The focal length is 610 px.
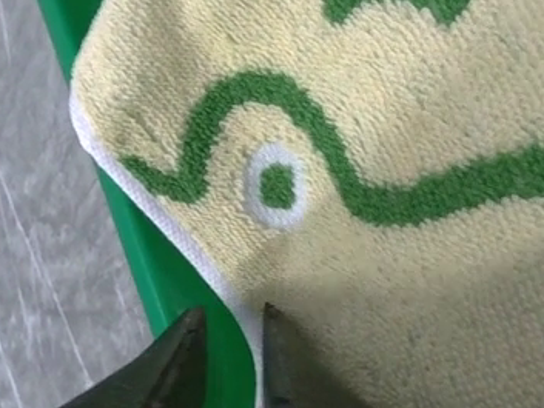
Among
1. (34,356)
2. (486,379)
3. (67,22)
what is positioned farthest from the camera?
(34,356)

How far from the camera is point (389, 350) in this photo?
10.9 cm

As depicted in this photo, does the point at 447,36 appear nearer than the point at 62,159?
Yes

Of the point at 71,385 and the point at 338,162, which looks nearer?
the point at 338,162

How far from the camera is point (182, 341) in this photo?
117mm

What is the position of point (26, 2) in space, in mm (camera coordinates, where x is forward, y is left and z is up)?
(327, 131, 107)

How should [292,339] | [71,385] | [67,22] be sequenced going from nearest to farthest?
[292,339] < [67,22] < [71,385]

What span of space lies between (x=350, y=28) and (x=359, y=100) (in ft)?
0.043

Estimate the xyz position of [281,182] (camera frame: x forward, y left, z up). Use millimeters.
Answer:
(129, -2, 4)

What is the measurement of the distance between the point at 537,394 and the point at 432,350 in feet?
0.061

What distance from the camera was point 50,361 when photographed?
35.4 cm

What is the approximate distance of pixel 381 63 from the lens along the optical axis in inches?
4.36

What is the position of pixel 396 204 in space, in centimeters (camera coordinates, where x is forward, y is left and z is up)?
(11.0, -2.2, 0.0)

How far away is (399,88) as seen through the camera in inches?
4.26

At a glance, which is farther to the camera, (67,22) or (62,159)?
(62,159)

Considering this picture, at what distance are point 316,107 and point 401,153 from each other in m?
0.021

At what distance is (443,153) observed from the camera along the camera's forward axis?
0.103m

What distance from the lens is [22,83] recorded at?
340 millimetres

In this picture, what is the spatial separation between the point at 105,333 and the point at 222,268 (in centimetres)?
18.5

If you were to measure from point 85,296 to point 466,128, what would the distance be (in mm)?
256

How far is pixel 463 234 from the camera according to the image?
99 millimetres

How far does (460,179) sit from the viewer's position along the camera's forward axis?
100 millimetres

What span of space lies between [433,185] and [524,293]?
2.3 cm
